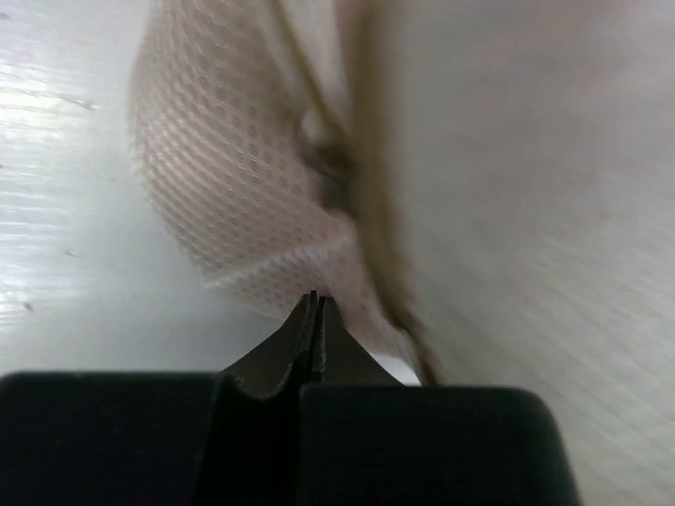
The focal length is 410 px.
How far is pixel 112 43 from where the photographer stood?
0.489 ft

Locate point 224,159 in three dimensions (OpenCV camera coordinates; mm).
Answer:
(-43, -37, 160)

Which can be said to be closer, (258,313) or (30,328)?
(30,328)

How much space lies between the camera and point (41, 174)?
0.145 metres

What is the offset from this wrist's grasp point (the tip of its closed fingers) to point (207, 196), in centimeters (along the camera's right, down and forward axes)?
(-4.5, -4.1, 1.4)

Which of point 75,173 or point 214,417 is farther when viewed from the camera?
point 75,173

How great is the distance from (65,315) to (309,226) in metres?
0.099

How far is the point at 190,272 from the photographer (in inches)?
6.91

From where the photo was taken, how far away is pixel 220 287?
0.586 ft

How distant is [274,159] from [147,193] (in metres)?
0.052

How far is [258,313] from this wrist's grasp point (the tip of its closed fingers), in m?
0.053

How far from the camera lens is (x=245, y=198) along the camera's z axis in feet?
0.540

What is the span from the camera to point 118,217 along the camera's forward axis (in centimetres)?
15.9

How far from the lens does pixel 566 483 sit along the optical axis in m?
0.029

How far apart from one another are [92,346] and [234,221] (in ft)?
0.244

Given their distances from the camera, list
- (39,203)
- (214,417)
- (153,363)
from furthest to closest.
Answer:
(153,363), (39,203), (214,417)

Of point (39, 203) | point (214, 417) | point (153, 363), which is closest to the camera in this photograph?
point (214, 417)

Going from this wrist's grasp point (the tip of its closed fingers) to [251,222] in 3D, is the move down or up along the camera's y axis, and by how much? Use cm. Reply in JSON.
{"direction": "up", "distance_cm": 3.1}

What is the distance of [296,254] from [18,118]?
108mm

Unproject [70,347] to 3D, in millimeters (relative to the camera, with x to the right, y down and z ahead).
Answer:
(-103, 35, 158)

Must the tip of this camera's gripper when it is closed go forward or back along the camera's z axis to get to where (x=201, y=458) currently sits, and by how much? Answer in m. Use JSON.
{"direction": "back", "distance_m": 0.116}

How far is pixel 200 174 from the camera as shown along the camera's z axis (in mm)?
161

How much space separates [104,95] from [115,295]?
0.076 meters

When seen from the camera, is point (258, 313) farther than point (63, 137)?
Yes

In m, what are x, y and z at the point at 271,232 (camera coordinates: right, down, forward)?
(-0.026, -0.010, 0.169)

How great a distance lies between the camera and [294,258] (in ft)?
0.561

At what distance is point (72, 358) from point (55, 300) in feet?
0.079
